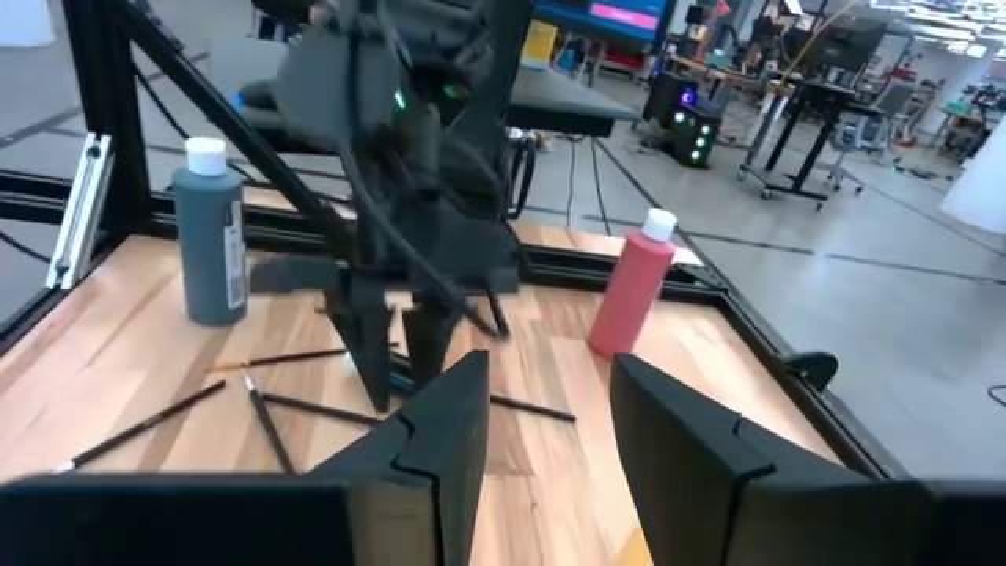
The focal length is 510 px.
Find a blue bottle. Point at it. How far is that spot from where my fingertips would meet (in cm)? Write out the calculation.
Where the fingertips would meet: pixel (552, 372), depth ≈ 10.9 cm
Blue bottle: pixel (205, 181), depth ≈ 39.5 cm
Forward = object depth - fingertip depth = 39.5 - 10.9 = 28.6 cm
Right of the fingertips ≈ -24.2 cm
Down from the fingertips ≈ -9.9 cm
Distance = √(forward² + right² + down²) = √(28.6² + (-24.2)² + (-9.9)²) = 38.8 cm
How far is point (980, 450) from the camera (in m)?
2.049
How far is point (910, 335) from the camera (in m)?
2.778
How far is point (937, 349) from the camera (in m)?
2.699
